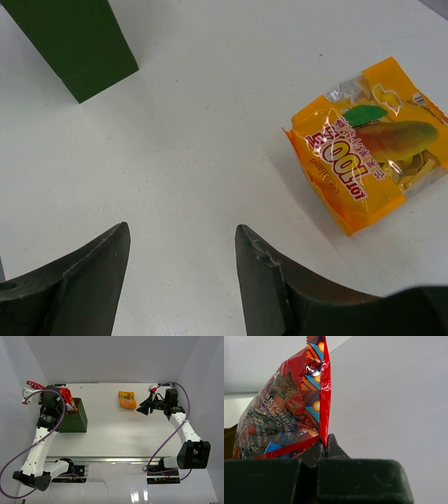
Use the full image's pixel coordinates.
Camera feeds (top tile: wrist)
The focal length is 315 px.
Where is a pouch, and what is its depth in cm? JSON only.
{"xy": [367, 165], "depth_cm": 29.4}
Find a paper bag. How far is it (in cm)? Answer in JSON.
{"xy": [75, 44], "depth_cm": 42.5}
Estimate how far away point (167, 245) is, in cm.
38.5
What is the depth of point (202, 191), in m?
0.40
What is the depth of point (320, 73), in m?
0.44
